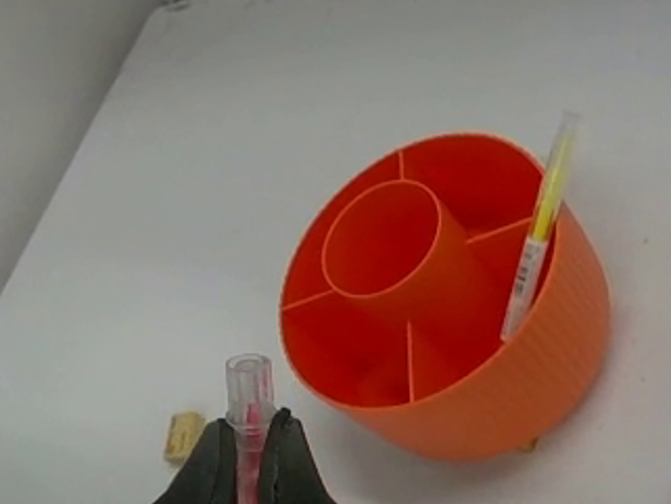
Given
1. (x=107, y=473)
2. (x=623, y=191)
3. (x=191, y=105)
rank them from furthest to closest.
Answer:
(x=191, y=105) → (x=107, y=473) → (x=623, y=191)

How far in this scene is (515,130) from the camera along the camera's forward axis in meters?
0.530

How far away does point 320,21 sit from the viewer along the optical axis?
2.376 ft

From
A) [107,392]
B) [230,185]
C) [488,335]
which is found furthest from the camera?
[230,185]

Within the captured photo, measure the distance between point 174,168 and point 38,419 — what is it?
0.247 meters

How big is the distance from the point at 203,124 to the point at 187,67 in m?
0.103

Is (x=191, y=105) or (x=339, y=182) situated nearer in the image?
(x=339, y=182)

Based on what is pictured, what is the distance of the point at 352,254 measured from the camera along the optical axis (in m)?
0.397

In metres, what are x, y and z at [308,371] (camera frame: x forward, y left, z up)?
(0.405, 0.014, -0.059)

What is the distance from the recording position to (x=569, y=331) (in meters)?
0.364

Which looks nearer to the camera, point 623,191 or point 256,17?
point 623,191

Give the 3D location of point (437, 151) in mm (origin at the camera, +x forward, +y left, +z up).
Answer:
(426, -51, 50)

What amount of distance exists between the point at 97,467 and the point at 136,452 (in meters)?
0.041

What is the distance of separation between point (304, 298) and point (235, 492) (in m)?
0.322

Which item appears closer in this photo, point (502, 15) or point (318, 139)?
point (502, 15)

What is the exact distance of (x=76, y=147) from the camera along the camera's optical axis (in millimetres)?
901

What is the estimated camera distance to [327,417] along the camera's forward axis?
49.3 cm

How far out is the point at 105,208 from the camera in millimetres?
776

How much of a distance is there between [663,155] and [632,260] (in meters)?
0.065

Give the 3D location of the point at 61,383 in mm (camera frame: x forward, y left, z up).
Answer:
(670, 229, -110)

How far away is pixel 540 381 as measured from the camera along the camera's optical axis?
0.362 meters

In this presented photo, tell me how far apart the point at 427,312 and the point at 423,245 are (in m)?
0.045

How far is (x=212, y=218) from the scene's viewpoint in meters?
0.667
